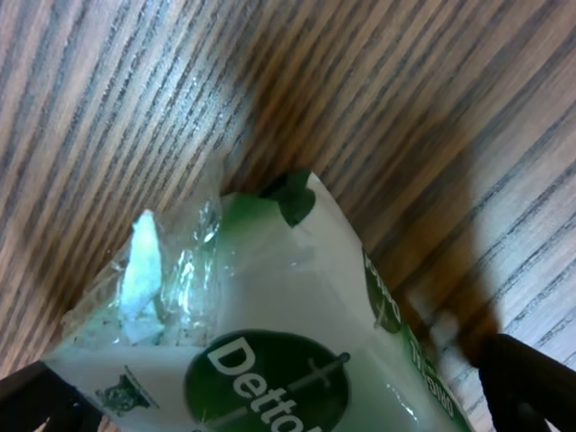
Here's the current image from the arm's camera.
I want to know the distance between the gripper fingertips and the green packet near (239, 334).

0.04 meters

